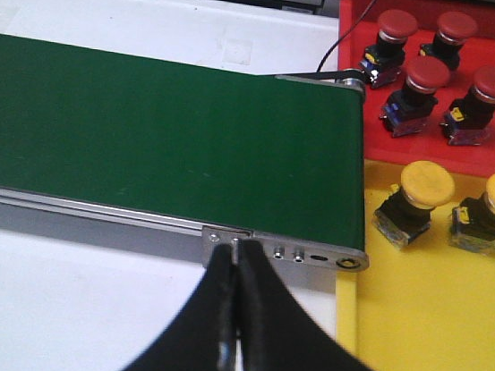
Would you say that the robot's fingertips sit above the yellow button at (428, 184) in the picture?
no

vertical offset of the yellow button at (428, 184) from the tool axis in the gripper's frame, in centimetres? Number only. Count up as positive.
-5.8

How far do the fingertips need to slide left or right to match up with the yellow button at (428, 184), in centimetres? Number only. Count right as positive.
+13.7

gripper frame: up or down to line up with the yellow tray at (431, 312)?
down

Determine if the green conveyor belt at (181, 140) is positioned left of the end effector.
yes

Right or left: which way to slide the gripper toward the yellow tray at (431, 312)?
right

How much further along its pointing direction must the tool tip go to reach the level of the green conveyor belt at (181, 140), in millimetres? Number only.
224

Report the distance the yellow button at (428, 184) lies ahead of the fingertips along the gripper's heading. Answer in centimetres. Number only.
18.8

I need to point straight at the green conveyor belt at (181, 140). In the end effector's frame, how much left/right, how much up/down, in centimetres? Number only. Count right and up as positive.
(-4.2, -3.6)

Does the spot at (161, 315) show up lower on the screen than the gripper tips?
yes

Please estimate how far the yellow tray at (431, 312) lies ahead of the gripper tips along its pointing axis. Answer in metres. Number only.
0.172

